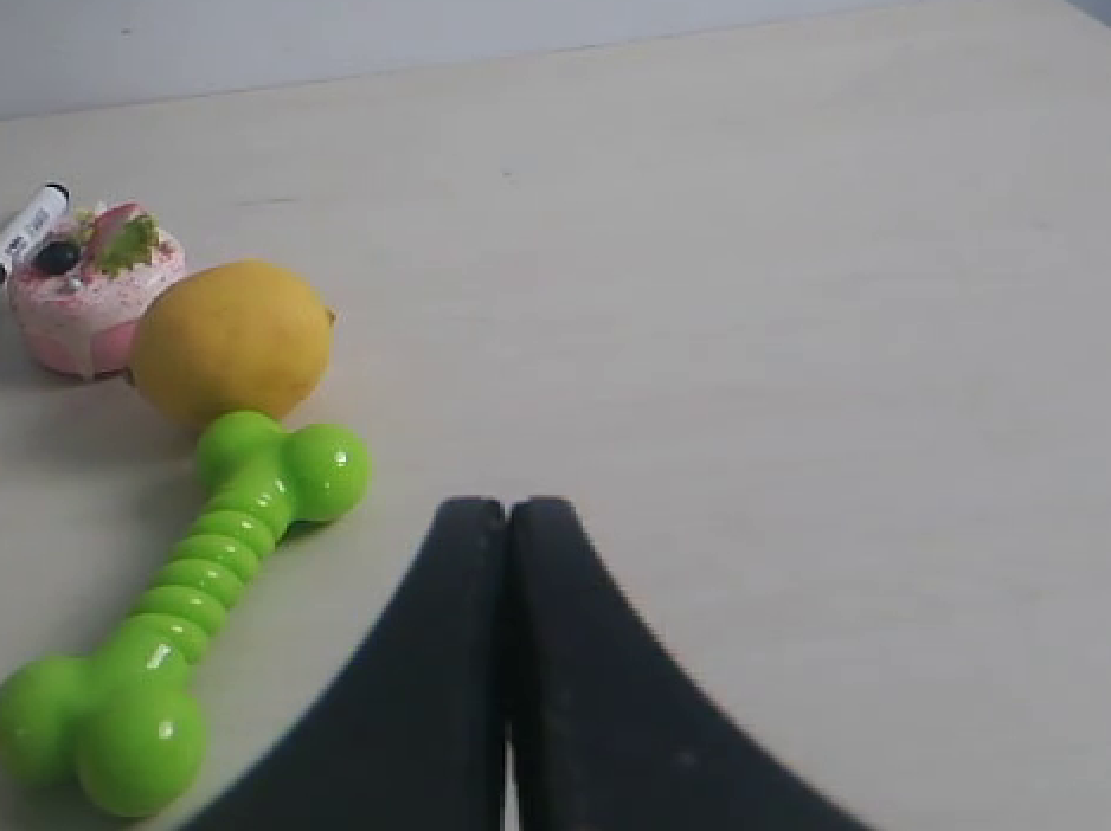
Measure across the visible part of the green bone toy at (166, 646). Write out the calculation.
Real span ≈ 12.6 cm
Endpoints: (58, 782), (340, 428)
Span in the image = √((340 - 58)² + (782 - 428)²) = 453 px
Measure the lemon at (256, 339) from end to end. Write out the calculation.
Real span ≈ 6.6 cm
Endpoints: (131, 351), (329, 333)
Span in the image = √((329 - 131)² + (351 - 333)²) = 199 px
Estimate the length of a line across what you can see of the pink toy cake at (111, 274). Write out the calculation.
Real span ≈ 7.0 cm
Endpoints: (33, 358), (158, 225)
Span in the image = √((158 - 33)² + (358 - 225)²) = 183 px
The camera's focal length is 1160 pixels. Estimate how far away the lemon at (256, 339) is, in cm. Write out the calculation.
Distance from the camera = focal length · real span / span in the image = 1160 · 6.6 / 199 = 38.5 cm
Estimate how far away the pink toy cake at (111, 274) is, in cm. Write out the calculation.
Distance from the camera = focal length · real span / span in the image = 1160 · 7.0 / 183 = 44.4 cm
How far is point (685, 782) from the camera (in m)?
0.070
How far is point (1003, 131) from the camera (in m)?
0.563
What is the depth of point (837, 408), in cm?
40.5
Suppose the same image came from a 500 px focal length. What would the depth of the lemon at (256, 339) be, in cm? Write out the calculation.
Distance from the camera = focal length · real span / span in the image = 500 · 6.6 / 199 = 16.6 cm
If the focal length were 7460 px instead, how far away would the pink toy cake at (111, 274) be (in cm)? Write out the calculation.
Distance from the camera = focal length · real span / span in the image = 7460 · 7.0 / 183 = 285.4 cm
